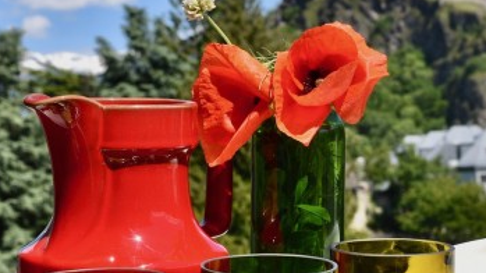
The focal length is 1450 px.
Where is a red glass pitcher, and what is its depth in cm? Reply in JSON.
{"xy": [131, 201], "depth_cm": 93.6}
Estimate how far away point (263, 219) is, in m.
0.972
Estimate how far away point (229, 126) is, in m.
0.974
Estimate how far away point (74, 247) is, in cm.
92.9
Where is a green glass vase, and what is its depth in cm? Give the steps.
Position in the image: (298, 190)
Edge pixels: (291, 252), (332, 113)
Apparent span = √((332 − 291)² + (252 − 113)²) = 145 px
Actual span ≈ 9.6 cm
Distance = focal length × actual span ÷ apparent span = 1450 × 9.6 ÷ 145 = 96.0 cm
